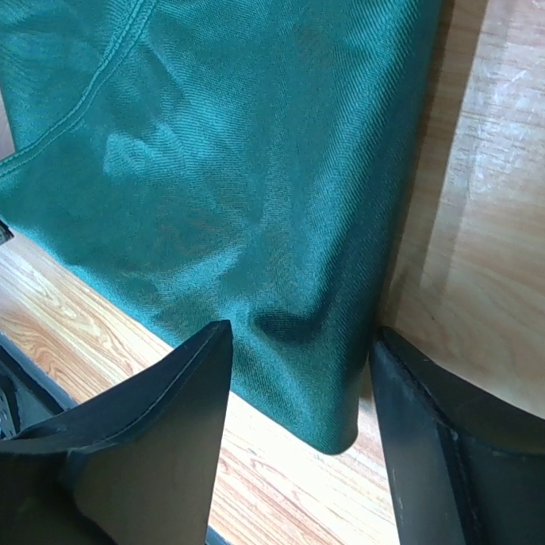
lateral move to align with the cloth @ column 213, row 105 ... left 2.9 cm
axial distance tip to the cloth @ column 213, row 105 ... 6.0 cm
